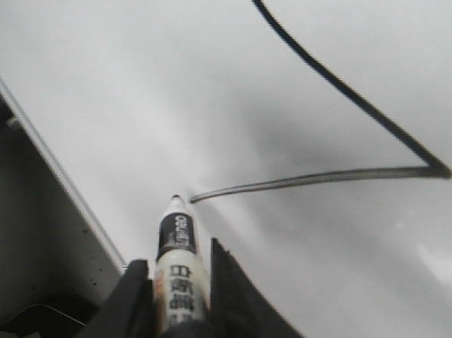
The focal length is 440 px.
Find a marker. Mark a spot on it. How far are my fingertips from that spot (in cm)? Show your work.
Where the fingertips would meet: pixel (187, 292), depth ≈ 11.7 cm
Marker: pixel (180, 271), depth ≈ 10.3 cm
Forward = object depth − fingertip depth = 10.3 − 11.7 = -1.4 cm
Right of the fingertips ≈ -0.2 cm
Down from the fingertips ≈ -0.9 cm
Total distance = √(forward² + right² + down²) = √((-1.4)² + (-0.2)² + (-0.9)²) = 1.7 cm
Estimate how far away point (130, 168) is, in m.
0.27
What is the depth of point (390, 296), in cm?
15.7
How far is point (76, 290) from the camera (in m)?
1.04
